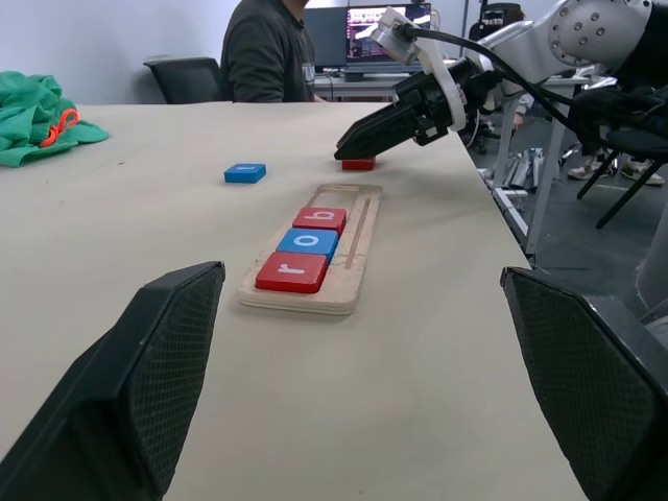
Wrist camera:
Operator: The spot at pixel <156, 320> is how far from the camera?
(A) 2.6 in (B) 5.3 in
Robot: A
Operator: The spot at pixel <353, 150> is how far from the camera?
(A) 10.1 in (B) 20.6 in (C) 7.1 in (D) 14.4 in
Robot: D
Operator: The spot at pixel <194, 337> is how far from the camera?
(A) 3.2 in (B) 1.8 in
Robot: A
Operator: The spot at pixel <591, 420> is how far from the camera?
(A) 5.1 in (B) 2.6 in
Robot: B
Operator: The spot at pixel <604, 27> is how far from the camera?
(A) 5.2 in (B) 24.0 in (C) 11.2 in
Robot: C
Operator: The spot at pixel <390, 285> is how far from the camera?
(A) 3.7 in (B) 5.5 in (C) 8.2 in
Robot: C
